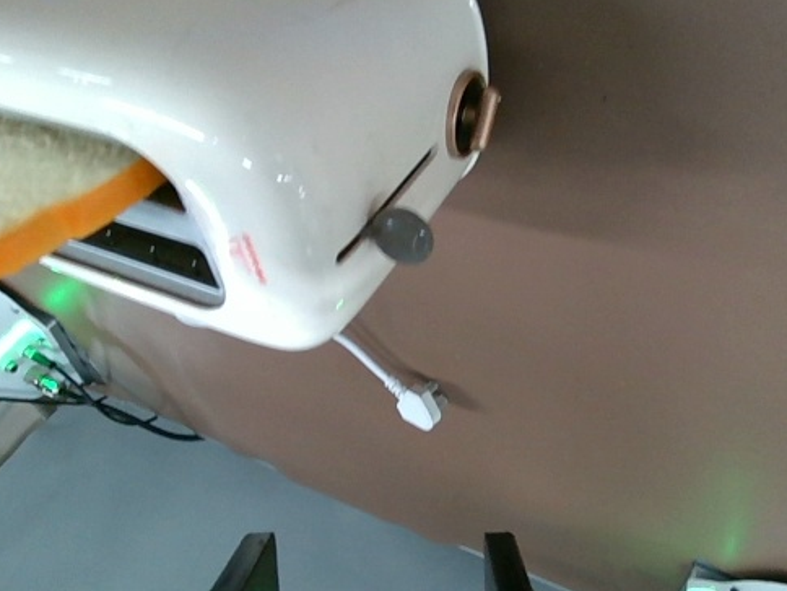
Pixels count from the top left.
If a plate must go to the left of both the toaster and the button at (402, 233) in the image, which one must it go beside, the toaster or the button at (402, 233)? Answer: The toaster
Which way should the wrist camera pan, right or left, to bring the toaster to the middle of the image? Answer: Left
